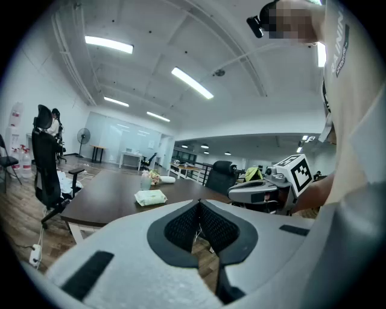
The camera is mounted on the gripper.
Next: the pack at column 150, row 196 or the spot at pixel column 139, row 178, which is closer to the camera? Reply in plain English.
Answer:
The nearer one is the pack at column 150, row 196.
Next: the spot at pixel column 228, row 219 or the spot at pixel column 215, row 179, which is closer to the camera? Reply in plain English.
Answer:
The nearer one is the spot at pixel column 228, row 219.
Next: the spot at pixel column 169, row 184 or the spot at pixel column 210, row 96, which is closer to the camera? Reply in plain English.
Answer:
The nearer one is the spot at pixel column 169, row 184.
